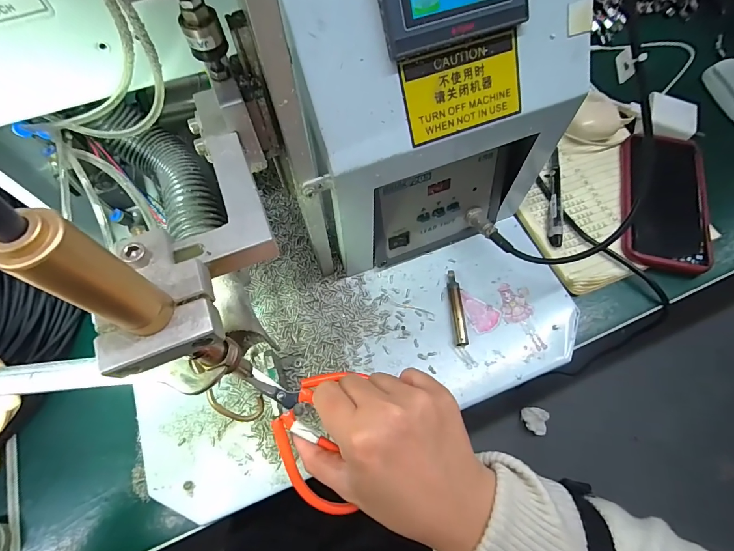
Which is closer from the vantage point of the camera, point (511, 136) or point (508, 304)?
point (511, 136)

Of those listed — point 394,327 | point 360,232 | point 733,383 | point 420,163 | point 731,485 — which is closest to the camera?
point 420,163

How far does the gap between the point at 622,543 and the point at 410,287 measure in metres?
0.227

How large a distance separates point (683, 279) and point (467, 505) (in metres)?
0.338

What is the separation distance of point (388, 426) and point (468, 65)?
0.212 meters

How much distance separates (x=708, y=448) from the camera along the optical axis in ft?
3.631

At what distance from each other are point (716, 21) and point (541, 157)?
1.603 feet

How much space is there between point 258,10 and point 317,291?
246mm

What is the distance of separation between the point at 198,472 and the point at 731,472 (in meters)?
1.433

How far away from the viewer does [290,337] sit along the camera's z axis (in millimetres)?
337

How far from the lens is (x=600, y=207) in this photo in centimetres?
40.6

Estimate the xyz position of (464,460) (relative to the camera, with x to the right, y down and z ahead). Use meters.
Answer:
(0.053, 0.101, 0.204)

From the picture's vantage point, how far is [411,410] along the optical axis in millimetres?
199

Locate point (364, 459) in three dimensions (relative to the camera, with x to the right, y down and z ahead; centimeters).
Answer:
(-0.1, 9.3, 19.1)

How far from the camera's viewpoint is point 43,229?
0.085 meters

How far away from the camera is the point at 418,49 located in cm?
20.8

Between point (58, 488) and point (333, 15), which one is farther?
point (58, 488)

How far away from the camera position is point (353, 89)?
0.212 metres

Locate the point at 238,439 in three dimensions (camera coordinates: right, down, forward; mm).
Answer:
(-105, 133, 305)

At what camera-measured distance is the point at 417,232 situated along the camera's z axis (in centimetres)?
34.7

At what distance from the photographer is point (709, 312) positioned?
1.217 metres

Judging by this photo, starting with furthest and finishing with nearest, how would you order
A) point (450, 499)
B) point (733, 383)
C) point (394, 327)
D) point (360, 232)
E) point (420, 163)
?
point (733, 383) > point (394, 327) > point (360, 232) > point (420, 163) > point (450, 499)
